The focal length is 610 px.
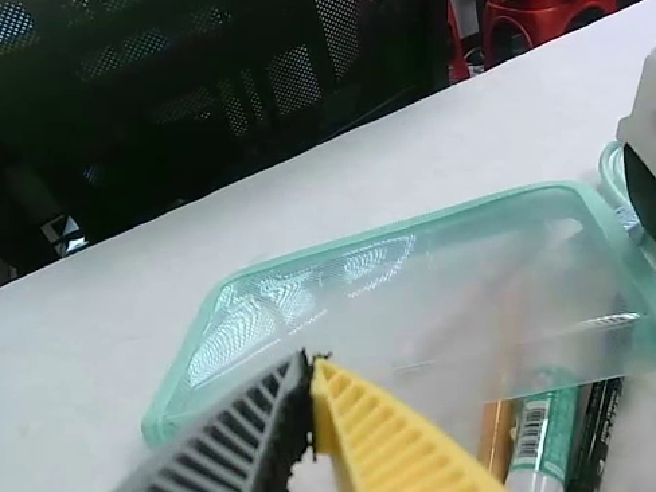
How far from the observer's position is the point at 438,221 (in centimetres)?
34.9

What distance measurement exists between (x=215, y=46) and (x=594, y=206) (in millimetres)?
371

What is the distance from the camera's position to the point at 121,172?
1.885 ft

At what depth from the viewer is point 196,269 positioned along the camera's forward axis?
1.331 ft

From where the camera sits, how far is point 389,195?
1.335ft

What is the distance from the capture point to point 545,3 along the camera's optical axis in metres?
1.60

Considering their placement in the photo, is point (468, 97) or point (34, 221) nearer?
point (468, 97)

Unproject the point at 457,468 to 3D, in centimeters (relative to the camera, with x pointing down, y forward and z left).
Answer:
(3.7, 9.9, -2.1)

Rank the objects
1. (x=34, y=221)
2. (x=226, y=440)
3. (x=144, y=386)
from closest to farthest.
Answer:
1. (x=226, y=440)
2. (x=144, y=386)
3. (x=34, y=221)

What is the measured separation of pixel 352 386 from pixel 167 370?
233 millimetres

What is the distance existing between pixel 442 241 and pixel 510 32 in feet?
5.16

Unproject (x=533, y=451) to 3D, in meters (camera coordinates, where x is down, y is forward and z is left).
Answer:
(0.074, 0.215, -0.074)

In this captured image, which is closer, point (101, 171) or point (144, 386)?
point (144, 386)

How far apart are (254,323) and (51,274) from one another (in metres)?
0.21

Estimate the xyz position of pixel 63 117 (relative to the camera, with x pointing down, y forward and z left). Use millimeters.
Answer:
(-107, 522, 220)

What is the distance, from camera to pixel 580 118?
409 millimetres

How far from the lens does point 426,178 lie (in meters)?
0.41

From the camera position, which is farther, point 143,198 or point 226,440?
point 143,198

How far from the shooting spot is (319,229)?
400 millimetres

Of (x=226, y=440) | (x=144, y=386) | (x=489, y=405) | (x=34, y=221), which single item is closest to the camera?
(x=226, y=440)

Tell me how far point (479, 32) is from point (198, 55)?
63.93 inches

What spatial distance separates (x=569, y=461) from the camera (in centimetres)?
21.5
